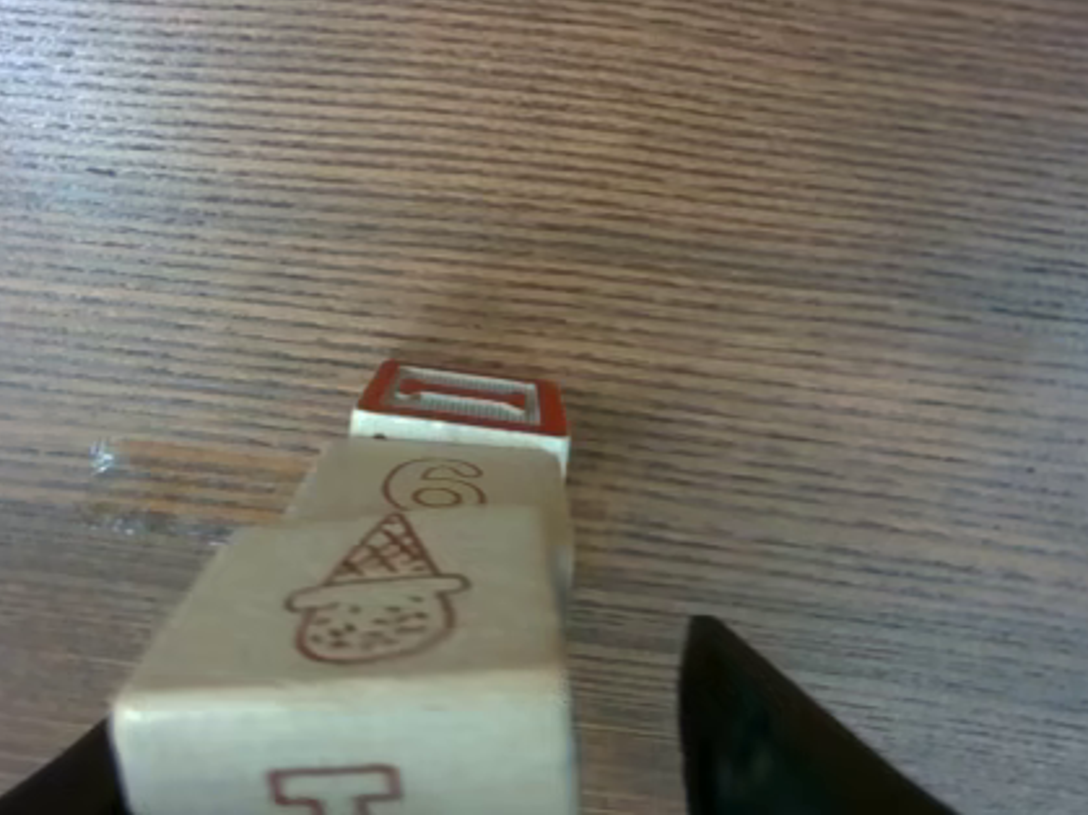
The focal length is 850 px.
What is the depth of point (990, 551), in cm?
14.5
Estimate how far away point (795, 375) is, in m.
0.14
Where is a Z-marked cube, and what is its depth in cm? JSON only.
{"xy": [346, 689], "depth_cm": 5.9}
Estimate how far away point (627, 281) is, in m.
0.14
